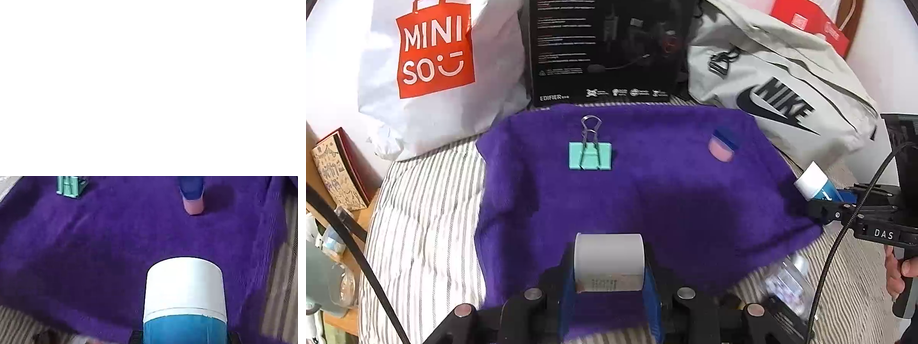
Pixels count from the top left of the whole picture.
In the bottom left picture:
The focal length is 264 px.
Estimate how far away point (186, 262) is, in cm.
10.9
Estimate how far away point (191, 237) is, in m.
0.23
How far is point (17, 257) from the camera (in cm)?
25.7
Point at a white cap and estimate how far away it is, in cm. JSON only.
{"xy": [185, 289], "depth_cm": 10.2}
